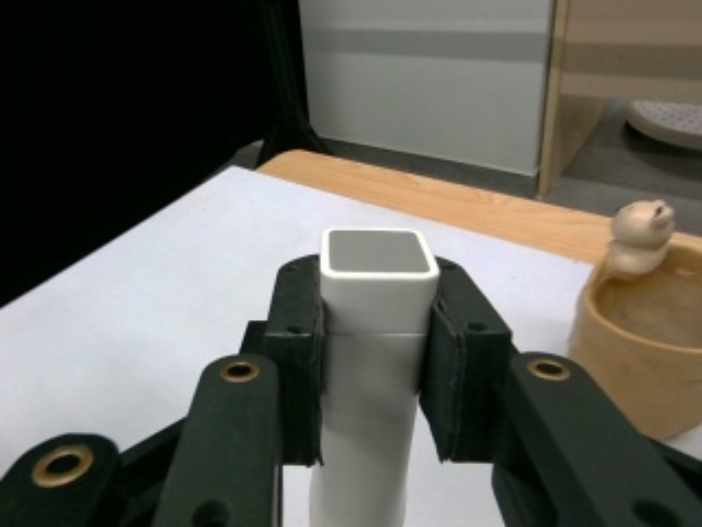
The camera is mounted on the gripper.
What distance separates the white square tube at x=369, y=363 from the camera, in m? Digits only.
0.088
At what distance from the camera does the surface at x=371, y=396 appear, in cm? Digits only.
9.0
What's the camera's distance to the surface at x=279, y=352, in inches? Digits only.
2.9
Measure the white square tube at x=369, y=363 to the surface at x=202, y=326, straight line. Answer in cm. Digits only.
30.9
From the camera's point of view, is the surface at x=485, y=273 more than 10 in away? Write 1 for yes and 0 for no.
1
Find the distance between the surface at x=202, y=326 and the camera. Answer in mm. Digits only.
371
